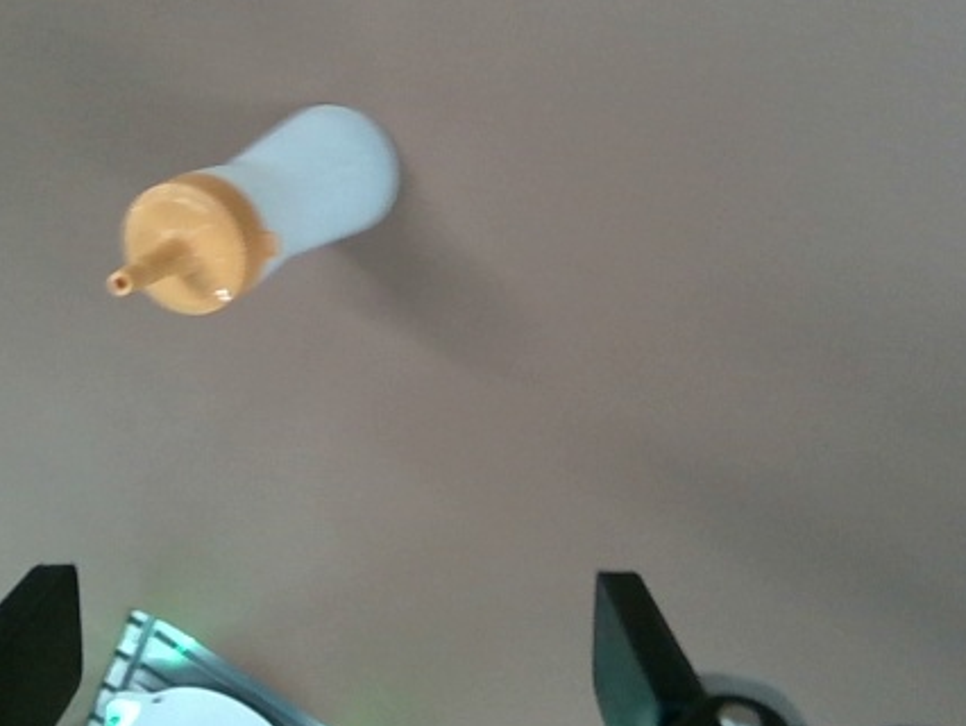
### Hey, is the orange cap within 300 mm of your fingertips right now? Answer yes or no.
yes

